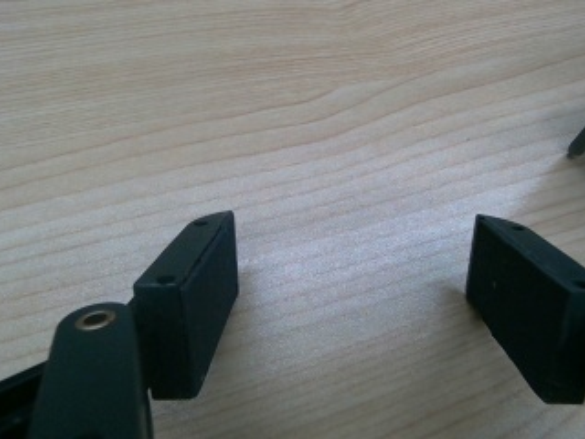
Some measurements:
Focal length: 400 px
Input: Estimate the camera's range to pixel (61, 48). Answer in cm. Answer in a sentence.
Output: Relative to the camera, pixel (61, 48) sits at a depth of 16.1 centimetres.
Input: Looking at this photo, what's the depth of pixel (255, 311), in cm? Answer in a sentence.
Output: The depth of pixel (255, 311) is 10.7 centimetres.
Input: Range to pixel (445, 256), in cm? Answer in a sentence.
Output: Pixel (445, 256) has a depth from the camera of 11.2 centimetres.
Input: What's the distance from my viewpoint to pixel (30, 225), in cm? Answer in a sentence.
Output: In camera coordinates, pixel (30, 225) has a depth of 12.2 centimetres.
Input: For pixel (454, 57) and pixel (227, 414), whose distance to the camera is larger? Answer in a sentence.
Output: For pixel (454, 57) versus pixel (227, 414), the deeper object is pixel (454, 57).
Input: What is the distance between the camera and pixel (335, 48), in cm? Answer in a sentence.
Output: Pixel (335, 48) lies at roughly 15.8 centimetres from the camera.
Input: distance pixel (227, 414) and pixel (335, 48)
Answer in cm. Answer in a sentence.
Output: Between pixel (227, 414) and pixel (335, 48), the distance is 13.5 centimetres.
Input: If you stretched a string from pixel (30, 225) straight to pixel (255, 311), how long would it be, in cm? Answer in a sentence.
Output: Between pixel (30, 225) and pixel (255, 311), the distance is 7.3 centimetres.
